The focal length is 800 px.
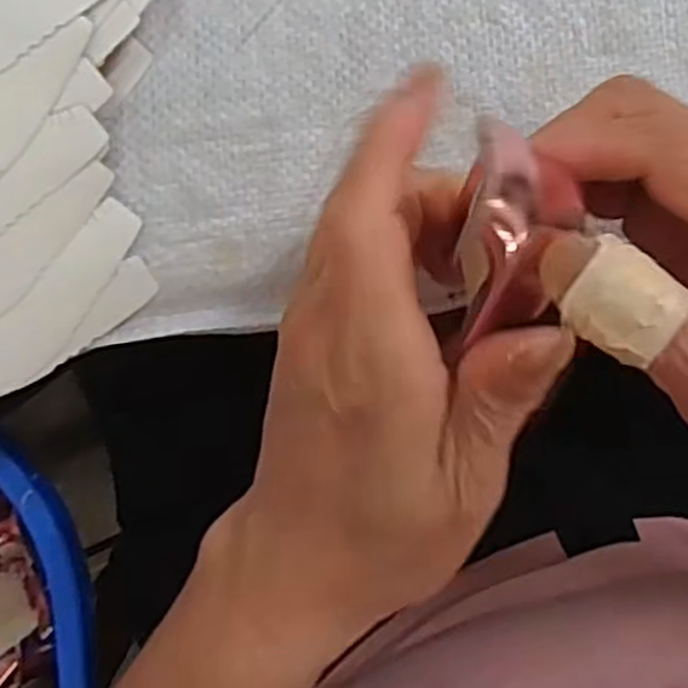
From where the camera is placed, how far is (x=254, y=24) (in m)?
0.252

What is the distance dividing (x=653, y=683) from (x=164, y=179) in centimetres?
21.6

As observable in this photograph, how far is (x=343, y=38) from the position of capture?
0.251m

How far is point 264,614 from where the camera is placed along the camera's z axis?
0.737 feet

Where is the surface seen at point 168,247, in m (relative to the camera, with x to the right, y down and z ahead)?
(-0.056, -0.033, 0.265)

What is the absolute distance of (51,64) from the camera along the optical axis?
0.236 meters

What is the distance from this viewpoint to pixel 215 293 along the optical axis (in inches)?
10.60

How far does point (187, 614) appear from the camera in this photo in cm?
25.0

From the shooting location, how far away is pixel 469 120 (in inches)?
9.93

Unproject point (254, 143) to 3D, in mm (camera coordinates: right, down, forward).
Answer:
(-29, -67, 258)

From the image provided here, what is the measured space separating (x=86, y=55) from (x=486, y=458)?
0.542 feet

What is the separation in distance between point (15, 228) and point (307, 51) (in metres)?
0.105

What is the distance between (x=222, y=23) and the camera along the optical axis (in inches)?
9.97

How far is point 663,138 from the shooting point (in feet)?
0.541

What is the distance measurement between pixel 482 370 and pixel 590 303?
3.0 cm

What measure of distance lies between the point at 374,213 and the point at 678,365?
72mm

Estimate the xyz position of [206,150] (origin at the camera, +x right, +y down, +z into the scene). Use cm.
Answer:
(-4.5, -6.4, 25.9)
